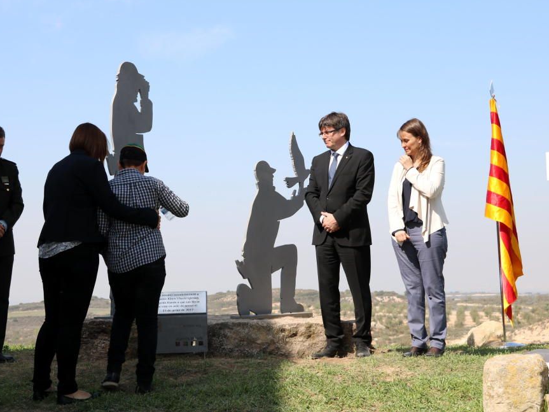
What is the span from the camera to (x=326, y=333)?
5858mm

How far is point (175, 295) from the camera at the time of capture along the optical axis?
6.25m

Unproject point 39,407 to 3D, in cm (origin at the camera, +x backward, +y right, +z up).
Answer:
(-426, -156, -134)

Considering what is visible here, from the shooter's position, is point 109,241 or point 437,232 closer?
point 109,241

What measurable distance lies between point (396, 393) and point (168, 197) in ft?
6.77

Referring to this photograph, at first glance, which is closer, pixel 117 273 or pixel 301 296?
pixel 117 273

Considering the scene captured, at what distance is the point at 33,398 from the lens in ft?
14.6

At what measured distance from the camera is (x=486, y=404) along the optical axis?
3.87 m

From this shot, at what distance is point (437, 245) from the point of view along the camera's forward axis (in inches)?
219

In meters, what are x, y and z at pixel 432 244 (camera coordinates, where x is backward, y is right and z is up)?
(-5.55, 1.37, -0.33)

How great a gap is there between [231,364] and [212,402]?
1.29 metres

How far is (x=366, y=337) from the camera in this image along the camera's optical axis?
19.3ft

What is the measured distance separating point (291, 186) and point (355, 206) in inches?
70.1

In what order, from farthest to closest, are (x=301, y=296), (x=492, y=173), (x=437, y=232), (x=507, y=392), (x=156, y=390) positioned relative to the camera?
(x=301, y=296) > (x=492, y=173) > (x=437, y=232) > (x=156, y=390) > (x=507, y=392)

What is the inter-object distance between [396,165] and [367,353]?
1.72 m

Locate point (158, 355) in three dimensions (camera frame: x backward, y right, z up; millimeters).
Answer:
(-6100, -1108, -1423)

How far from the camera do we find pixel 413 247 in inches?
226

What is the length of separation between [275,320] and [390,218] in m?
1.66

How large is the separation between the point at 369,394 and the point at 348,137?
2430mm

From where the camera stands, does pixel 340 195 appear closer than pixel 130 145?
No

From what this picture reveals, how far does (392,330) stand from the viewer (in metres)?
16.2

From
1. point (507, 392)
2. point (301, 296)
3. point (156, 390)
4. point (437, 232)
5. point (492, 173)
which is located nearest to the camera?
point (507, 392)

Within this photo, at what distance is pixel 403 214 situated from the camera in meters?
5.74
